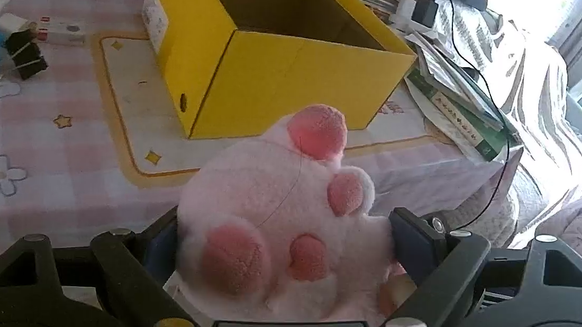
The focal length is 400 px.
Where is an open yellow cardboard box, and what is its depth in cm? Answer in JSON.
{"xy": [283, 54], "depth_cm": 31.8}
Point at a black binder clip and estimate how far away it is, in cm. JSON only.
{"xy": [26, 56], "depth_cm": 28.7}
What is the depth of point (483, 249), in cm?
9.0
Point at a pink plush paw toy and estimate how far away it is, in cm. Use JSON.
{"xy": [283, 223], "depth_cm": 12.1}
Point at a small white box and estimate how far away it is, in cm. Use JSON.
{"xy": [61, 31], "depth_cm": 34.5}
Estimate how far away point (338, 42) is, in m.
0.515
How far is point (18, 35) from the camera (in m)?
0.280
